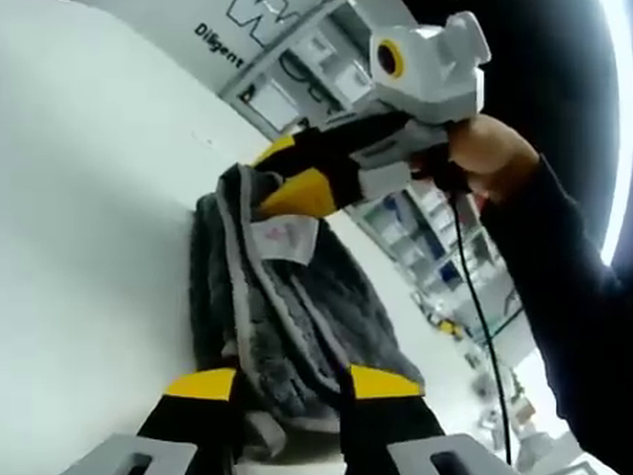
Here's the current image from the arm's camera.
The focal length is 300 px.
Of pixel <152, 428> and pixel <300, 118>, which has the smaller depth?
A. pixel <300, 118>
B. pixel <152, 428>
B
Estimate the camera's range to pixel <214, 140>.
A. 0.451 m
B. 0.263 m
A
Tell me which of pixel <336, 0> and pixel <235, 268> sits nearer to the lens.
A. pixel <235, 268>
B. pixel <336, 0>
A
